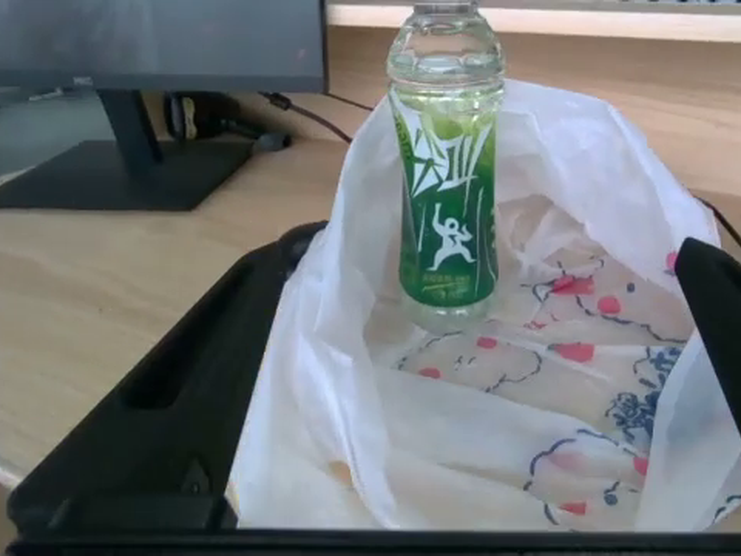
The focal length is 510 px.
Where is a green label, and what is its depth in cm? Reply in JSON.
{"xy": [446, 141], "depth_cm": 27.8}
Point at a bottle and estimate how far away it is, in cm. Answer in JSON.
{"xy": [446, 59], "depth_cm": 26.1}
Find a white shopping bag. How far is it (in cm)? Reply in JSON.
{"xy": [539, 422], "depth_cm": 27.0}
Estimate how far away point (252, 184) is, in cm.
55.9
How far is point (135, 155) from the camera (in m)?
0.577
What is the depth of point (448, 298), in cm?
33.6
